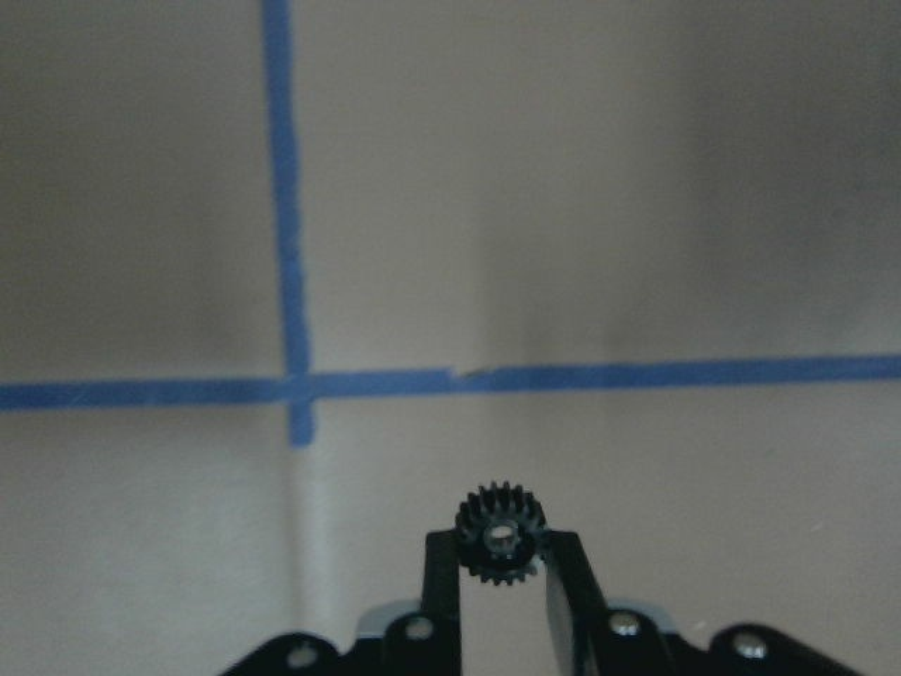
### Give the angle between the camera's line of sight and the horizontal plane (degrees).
84

